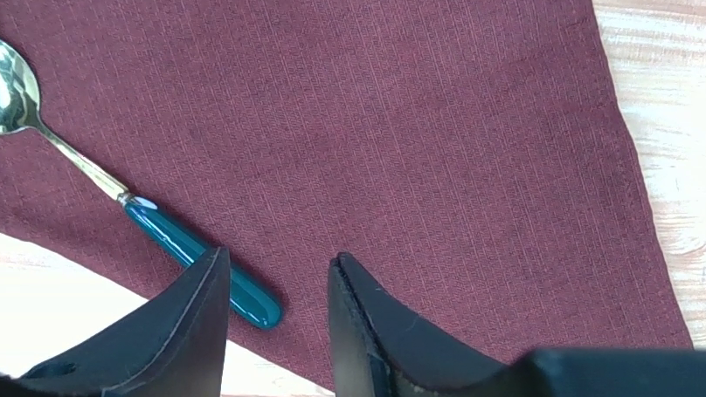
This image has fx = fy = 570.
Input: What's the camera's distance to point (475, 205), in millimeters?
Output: It's 248 millimeters away.
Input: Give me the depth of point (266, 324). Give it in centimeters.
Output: I'd estimate 24.1 centimeters.
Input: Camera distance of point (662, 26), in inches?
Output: Looks like 9.5 inches.
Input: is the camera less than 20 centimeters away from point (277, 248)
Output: No
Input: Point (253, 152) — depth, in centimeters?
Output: Roughly 23.8 centimeters from the viewpoint.
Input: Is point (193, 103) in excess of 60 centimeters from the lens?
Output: No
